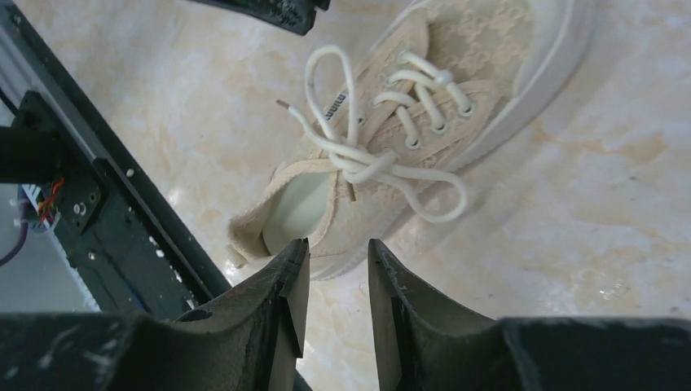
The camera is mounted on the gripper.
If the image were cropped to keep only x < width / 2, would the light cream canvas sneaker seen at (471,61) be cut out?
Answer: Yes.
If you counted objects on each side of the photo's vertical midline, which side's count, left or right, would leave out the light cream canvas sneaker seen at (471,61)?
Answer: Left.
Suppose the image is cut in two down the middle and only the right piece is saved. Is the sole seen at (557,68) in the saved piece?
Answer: Yes.
